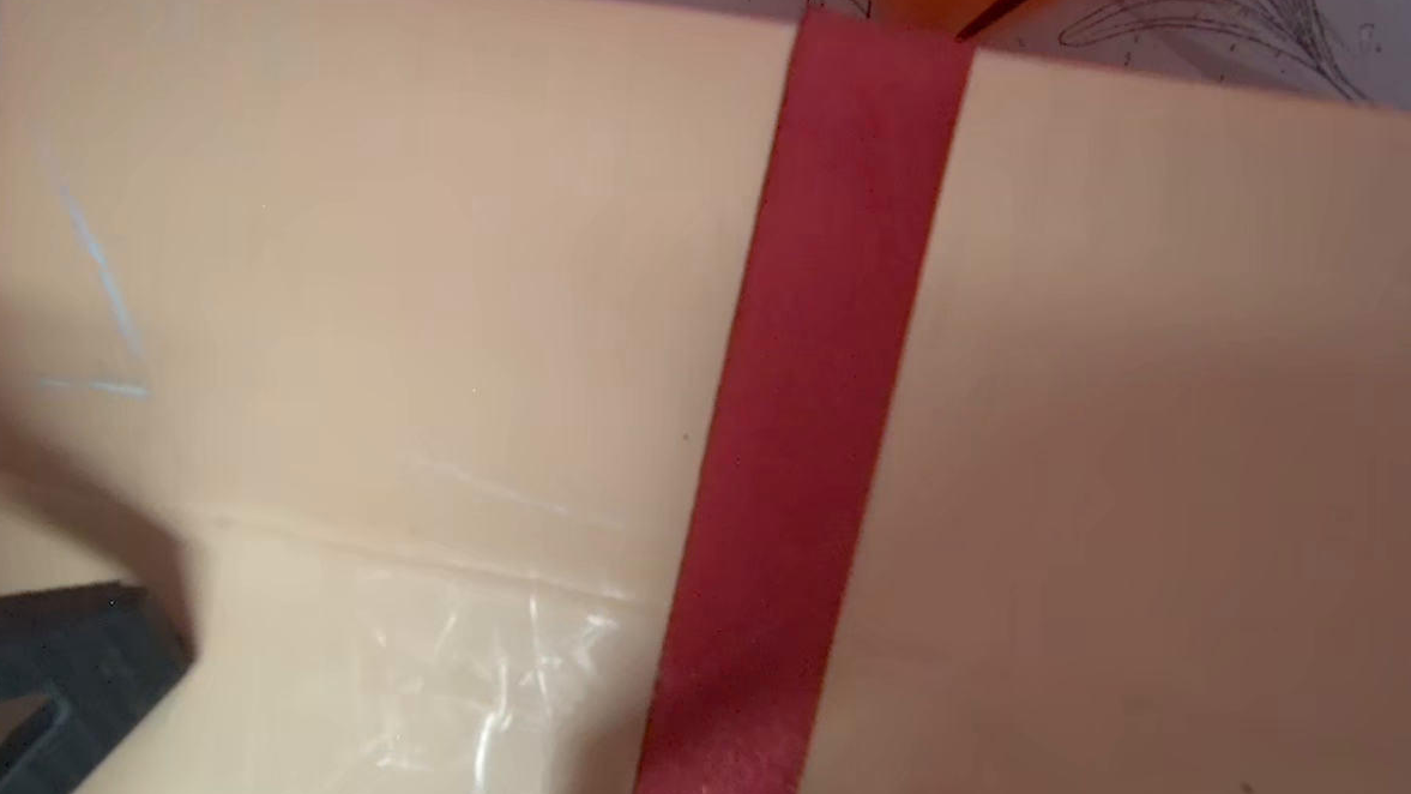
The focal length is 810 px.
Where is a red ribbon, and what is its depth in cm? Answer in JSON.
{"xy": [874, 91], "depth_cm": 8.9}
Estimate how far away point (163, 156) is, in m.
0.104
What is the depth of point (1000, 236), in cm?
8.8
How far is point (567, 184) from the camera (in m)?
0.096
